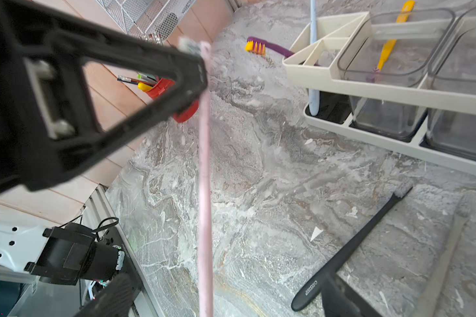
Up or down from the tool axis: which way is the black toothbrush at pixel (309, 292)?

down

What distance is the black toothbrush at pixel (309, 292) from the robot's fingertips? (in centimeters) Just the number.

19.4

